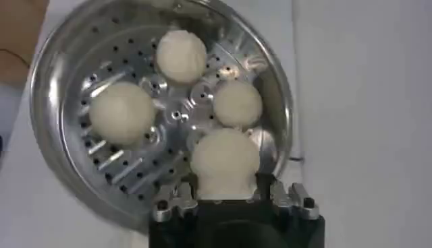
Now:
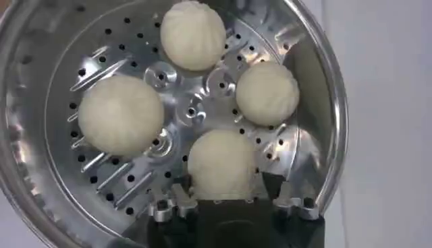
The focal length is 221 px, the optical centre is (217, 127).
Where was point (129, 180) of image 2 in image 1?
[123, 164]
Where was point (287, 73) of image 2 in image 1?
[254, 90]
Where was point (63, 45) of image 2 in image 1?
[80, 56]
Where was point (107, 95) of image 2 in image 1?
[114, 96]
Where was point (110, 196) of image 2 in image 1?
[108, 175]
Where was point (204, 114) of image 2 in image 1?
[187, 116]
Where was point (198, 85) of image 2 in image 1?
[184, 94]
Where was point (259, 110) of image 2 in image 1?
[230, 116]
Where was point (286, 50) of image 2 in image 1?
[254, 73]
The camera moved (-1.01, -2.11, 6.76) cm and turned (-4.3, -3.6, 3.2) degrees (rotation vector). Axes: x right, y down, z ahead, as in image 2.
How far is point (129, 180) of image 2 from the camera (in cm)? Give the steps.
Same point in image 1: (123, 164)
Lens distortion: small
Corrected for the turn = (123, 164) rotated by (4.3, 3.6, -3.2) degrees = (142, 151)
Disparity in y = 151 - 180 = -29 px
Pixels from centre = 151 - 127 = 24 px
Depth = (focal length * move down - pixels from centre * move ahead) / disparity = (221 * (-2.11) - 24 * 6.76) / (-29) = (-466.31 - 162.24) / (-29) = -628.55 / (-29) = 21.7 cm
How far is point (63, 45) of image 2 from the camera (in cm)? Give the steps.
Same point in image 1: (80, 56)
Lens distortion: small
Corrected for the turn = (80, 56) rotated by (4.3, 3.6, -3.2) degrees = (91, 48)
Disparity in x = 91 - 63 = 28 px
Pixels from centre = 91 - 217 = -126 px
Depth = (focal length * move right - pixels from centre * move ahead) / disparity = (221 * (-1.01) - (-126) * 6.76) / 28 = (-223.21 - (-851.76)) / 28 = 628.55 / 28 = 22.4 cm
